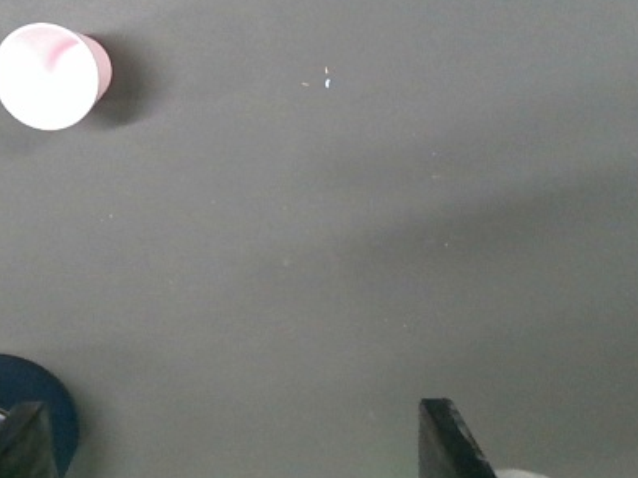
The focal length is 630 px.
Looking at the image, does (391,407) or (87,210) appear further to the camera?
(391,407)

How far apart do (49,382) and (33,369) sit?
0.020 metres

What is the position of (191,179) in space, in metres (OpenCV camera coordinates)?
(-0.113, -0.052, 0.547)

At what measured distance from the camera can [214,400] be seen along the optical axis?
2.045ft

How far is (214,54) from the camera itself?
0.512 m

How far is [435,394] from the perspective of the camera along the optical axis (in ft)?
2.084

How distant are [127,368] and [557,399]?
1.385 ft

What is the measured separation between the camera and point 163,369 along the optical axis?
1.995 ft

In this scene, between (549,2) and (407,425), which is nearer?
(549,2)

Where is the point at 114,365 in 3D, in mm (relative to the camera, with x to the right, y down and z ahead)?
(-198, 122, 603)

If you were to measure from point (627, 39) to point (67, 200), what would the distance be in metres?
0.498

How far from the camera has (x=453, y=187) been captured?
22.26 inches

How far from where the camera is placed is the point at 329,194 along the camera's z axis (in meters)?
0.560

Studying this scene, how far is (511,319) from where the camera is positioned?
0.613 metres

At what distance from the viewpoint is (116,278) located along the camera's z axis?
573mm

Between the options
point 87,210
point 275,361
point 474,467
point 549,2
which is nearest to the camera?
point 474,467

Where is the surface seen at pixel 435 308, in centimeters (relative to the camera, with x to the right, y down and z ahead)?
(10.8, 6.4, 60.4)

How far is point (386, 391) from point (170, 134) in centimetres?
32.3

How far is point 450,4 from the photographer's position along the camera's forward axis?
512 millimetres

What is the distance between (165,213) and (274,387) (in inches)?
7.98

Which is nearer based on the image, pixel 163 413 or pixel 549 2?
pixel 549 2

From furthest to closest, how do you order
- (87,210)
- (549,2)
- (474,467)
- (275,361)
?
(275,361)
(87,210)
(549,2)
(474,467)

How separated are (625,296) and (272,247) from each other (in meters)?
0.334
